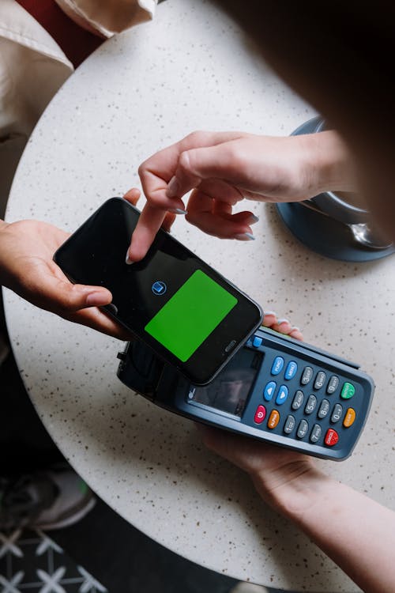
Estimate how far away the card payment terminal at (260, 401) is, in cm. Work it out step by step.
Opposite edges: (126, 345), (367, 418)
True size ≈ 24.9 cm
Apparent size = √((367 - 126)² + (418 - 345)²) = 252 px
Focal length ≈ 490 px
Depth = focal length × true size / apparent size = 490 × 24.9 / 252 = 48.4 cm
